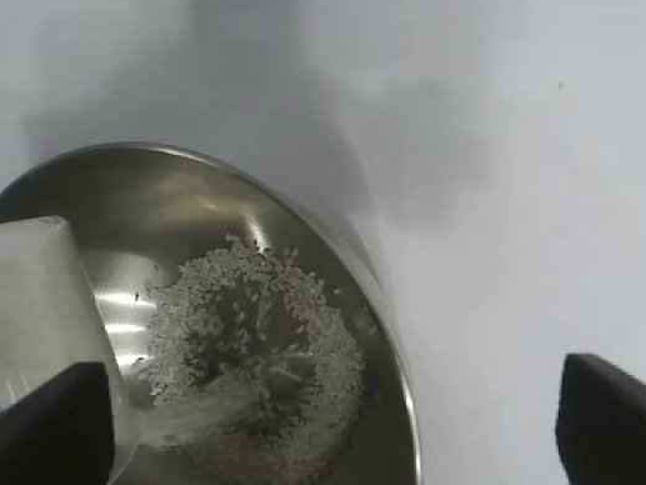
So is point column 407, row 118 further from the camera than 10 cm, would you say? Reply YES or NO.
YES
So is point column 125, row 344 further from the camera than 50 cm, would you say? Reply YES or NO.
NO
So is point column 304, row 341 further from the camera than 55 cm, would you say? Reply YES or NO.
NO
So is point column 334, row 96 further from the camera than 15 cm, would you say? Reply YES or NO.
YES
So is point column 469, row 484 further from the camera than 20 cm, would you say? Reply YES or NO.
YES
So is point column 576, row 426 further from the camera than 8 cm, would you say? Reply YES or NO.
YES
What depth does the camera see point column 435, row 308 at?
28.1 cm
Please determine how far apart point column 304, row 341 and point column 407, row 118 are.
10.8 cm
